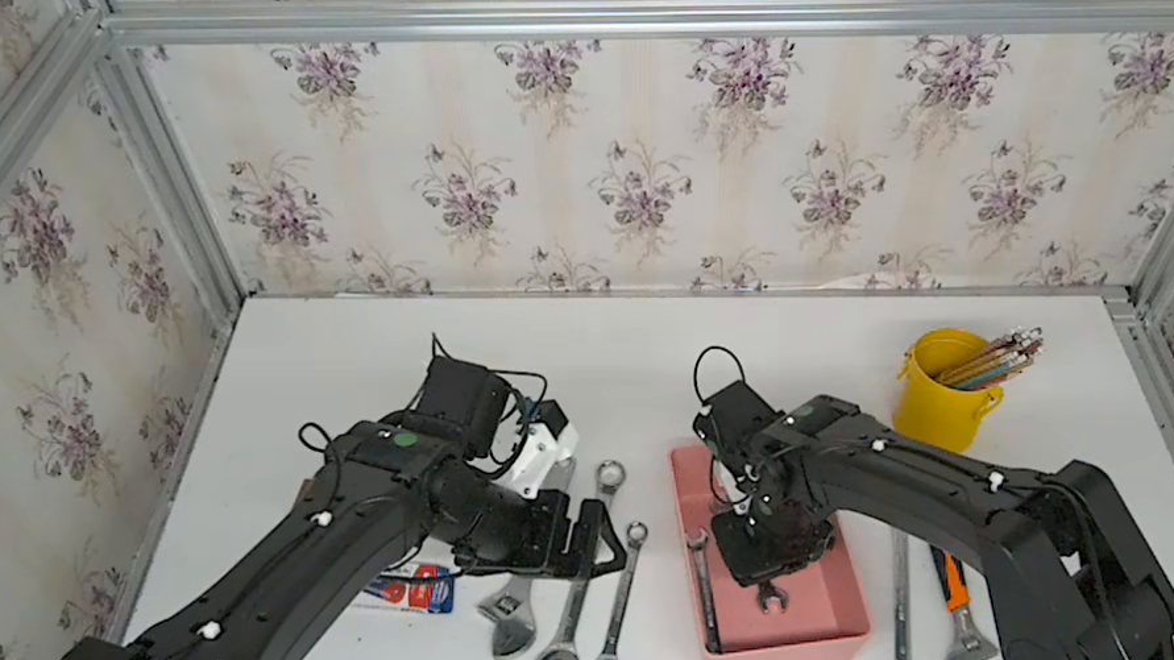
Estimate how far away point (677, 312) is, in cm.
122.5
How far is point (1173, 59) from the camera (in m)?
1.037
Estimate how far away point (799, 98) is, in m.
1.070
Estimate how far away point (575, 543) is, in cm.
75.3
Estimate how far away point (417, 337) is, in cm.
126.5
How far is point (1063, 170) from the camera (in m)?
1.151
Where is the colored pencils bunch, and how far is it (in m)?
(1000, 360), 0.963 m
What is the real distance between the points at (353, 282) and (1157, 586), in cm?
99.9
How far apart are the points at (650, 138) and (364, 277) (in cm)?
42.0
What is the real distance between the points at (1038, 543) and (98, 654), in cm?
48.7
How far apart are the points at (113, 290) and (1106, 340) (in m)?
1.152
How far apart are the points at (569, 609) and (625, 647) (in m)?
0.067
